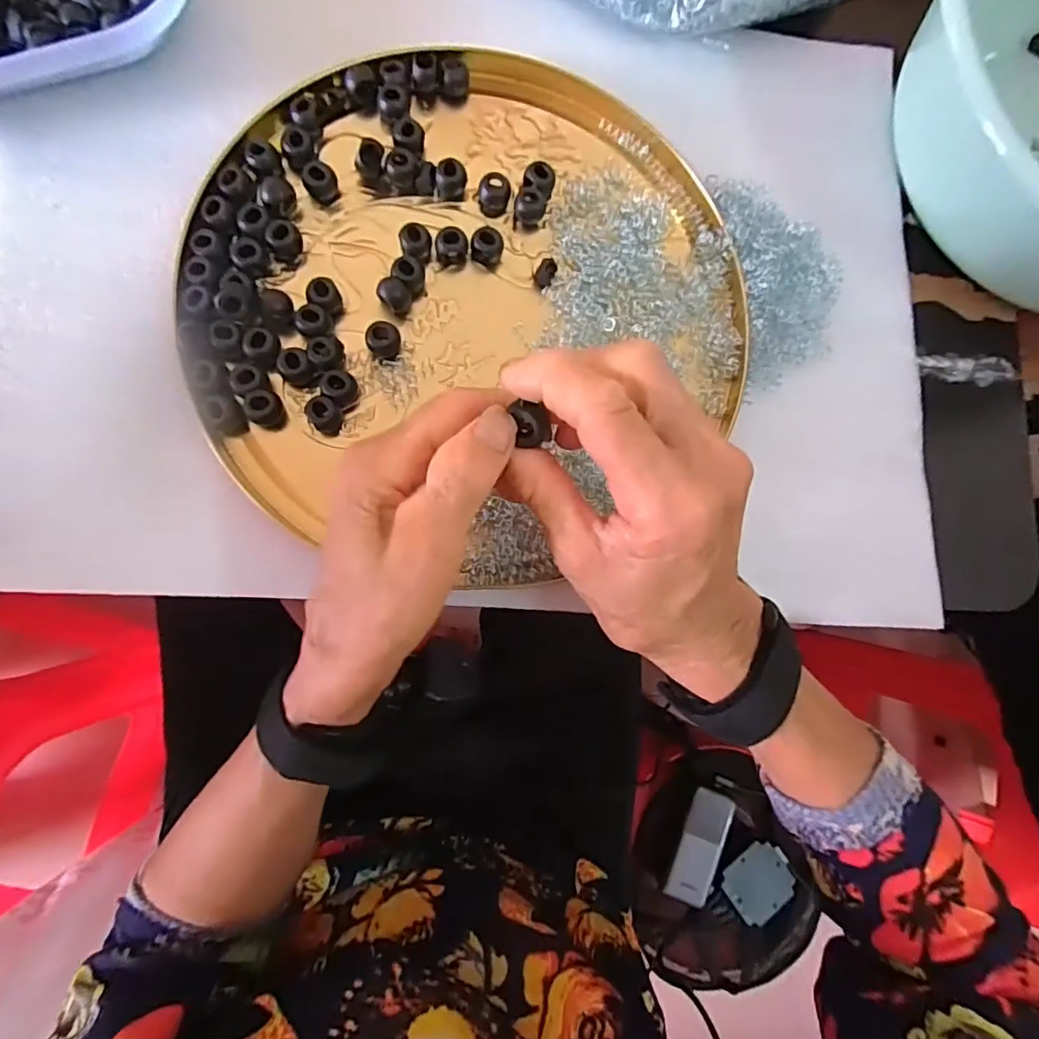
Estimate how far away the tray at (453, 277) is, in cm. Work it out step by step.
Edges: (179, 357), (716, 209)
Actual size ≈ 29.9 cm
Apparent size = √((716 − 179)² + (357 − 209)²) = 557 px
Focal length ≈ 560 px
Distance from the camera = focal length × actual size / apparent size = 560 × 29.9 / 557 = 30.1 cm
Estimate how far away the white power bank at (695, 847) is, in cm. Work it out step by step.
Edges: (718, 792), (683, 903)
Actual size ≈ 13.6 cm
Apparent size = √((718 − 683)² + (903 − 792)²) = 116 px
Distance from the camera = focal length × actual size / apparent size = 560 × 13.6 / 116 = 65.7 cm
